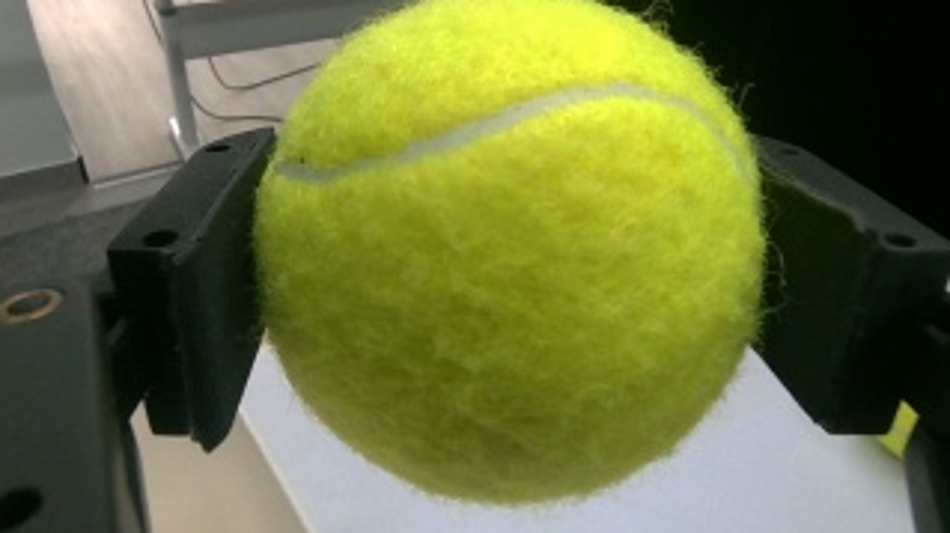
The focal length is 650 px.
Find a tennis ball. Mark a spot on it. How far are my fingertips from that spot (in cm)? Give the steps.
Where the fingertips would meet: pixel (480, 201), depth ≈ 10.8 cm
Tennis ball: pixel (510, 227), depth ≈ 7.1 cm
Forward = object depth - fingertip depth = 7.1 - 10.8 = -3.7 cm
Right of the fingertips ≈ 0.2 cm
Down from the fingertips ≈ 0.5 cm
Straight-line distance = sqrt(forward^2 + right^2 + down^2) = sqrt((-3.7)^2 + 0.2^2 + 0.5^2) = 3.7 cm
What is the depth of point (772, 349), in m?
0.098
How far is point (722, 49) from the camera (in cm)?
148.0
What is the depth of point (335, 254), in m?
0.078
